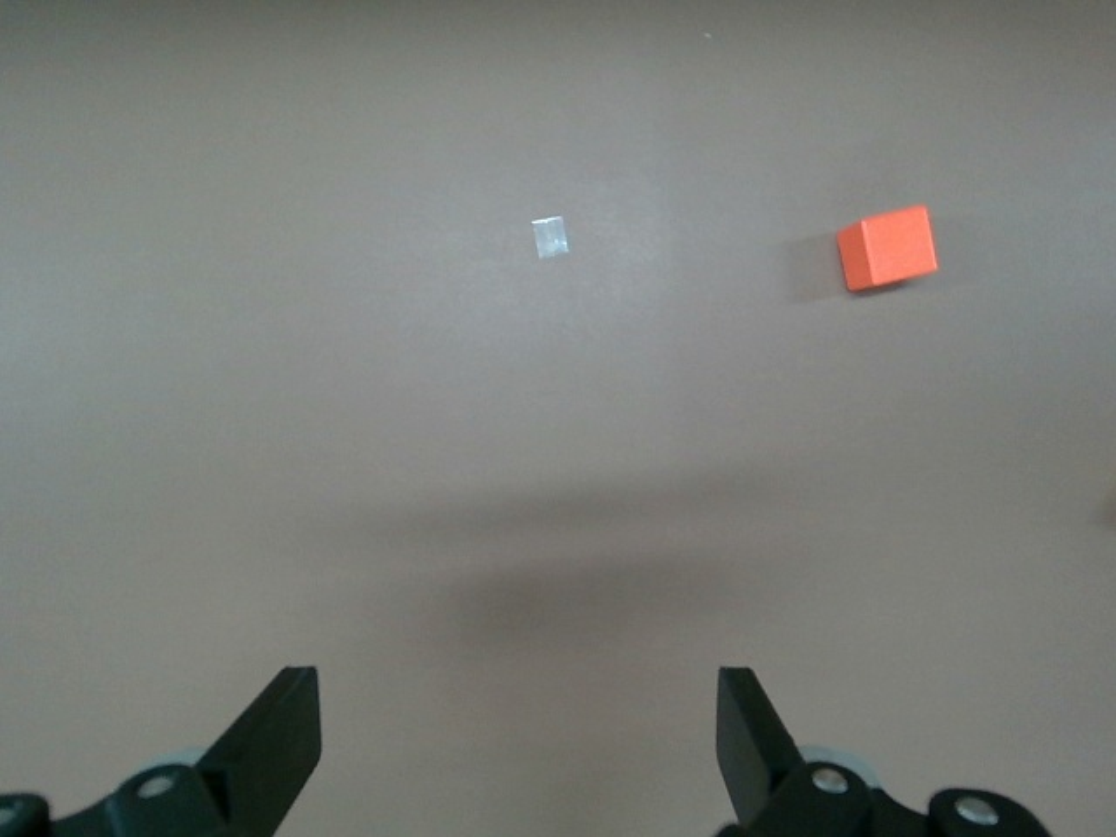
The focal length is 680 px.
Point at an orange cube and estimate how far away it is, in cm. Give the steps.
Location: (884, 248)
Edge pixels: (879, 216), (895, 282)
Apparent size = √((895 - 879)² + (282 - 216)²) = 68 px
Real size ≈ 5.0 cm
Distance = focal length · real size / apparent size = 680 · 5.0 / 68 = 50.0 cm
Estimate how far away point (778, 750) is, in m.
0.115
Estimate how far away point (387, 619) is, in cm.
57.1
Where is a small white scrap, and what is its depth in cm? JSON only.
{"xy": [551, 243], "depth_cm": 53.9}
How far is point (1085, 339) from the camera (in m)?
0.547
